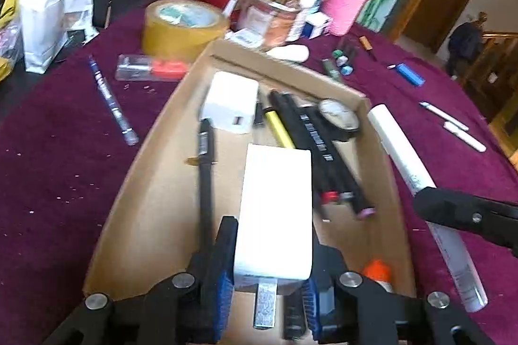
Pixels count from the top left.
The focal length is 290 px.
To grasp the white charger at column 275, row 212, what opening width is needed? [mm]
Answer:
About 24 millimetres.
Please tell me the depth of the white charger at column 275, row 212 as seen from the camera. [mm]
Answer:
About 93 millimetres.
